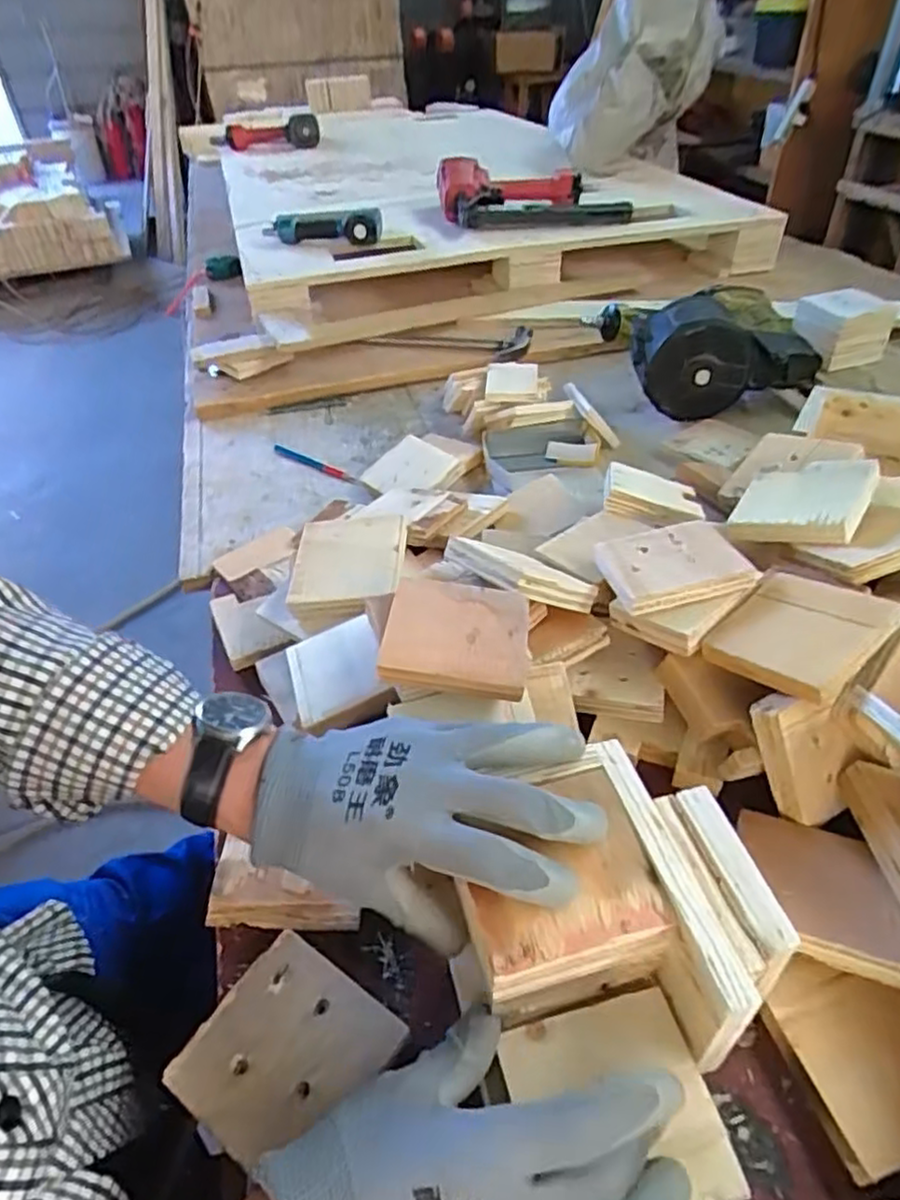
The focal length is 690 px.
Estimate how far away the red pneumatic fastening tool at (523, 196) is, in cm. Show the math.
Edge pixels: (436, 186), (632, 214)
Real size across the view ≈ 34.9 cm
Size in the image = √((632 - 436)² + (214 - 186)²) = 198 px
Depth = focal length × real size / size in the image = 690 × 34.9 / 198 = 121.6 cm
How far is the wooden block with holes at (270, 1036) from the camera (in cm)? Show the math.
Edge pixels: (352, 980), (213, 1144)
Real size across the view ≈ 11.0 cm
Size in the image = √((352 - 213)² + (1144 - 980)²) = 215 px
Depth = focal length × real size / size in the image = 690 × 11.0 / 215 = 35.3 cm
